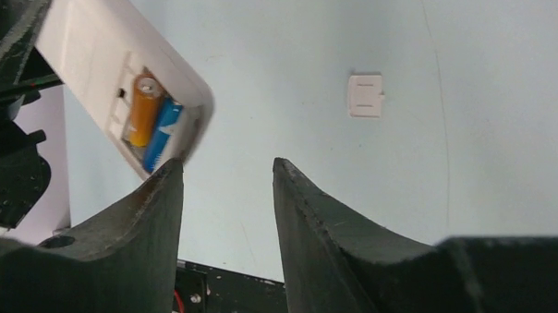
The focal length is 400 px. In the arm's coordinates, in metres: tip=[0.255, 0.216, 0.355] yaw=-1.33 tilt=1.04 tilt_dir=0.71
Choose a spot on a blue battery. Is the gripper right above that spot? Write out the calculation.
Blue battery: pixel (170, 111)
Going straight down, the gripper lands at: (424, 136)
Error right in the image ≈ -0.006 m
Error up in the image ≈ 0.021 m
Image right, in the arm's axes = (cos(yaw), sin(yaw)) = (cos(-1.33), sin(-1.33)) = (0.238, -0.971)
Image up, in the arm's axes = (-sin(yaw), cos(yaw)) = (0.971, 0.238)
Move = error right × image right + error up × image up = -0.006 × (0.238, -0.971) + 0.021 × (0.971, 0.238) = (0.019, 0.011) m
Target = tip + move = (0.255, 0.216) + (0.019, 0.011) = (0.274, 0.227) m
Distance to move = √(0.019² + 0.011²) = 0.022 m
Lined up (within 0.02 m)? 0.022 ≥ 0.02, so no
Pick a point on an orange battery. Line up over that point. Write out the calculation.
Orange battery: pixel (149, 91)
Going straight down, the gripper lands at: (424, 136)
Error right in the image ≈ -0.014 m
Error up in the image ≈ 0.027 m
Image right, in the arm's axes = (cos(yaw), sin(yaw)) = (cos(-1.33), sin(-1.33)) = (0.238, -0.971)
Image up, in the arm's axes = (-sin(yaw), cos(yaw)) = (0.971, 0.238)
Move = error right × image right + error up × image up = -0.014 × (0.238, -0.971) + 0.027 × (0.971, 0.238) = (0.023, 0.020) m
Target = tip + move = (0.255, 0.216) + (0.023, 0.020) = (0.278, 0.236) m
Distance to move = √(0.023² + 0.020²) = 0.030 m
Lined up to begin with (within 0.02 m)? 0.030 ≥ 0.02, so no
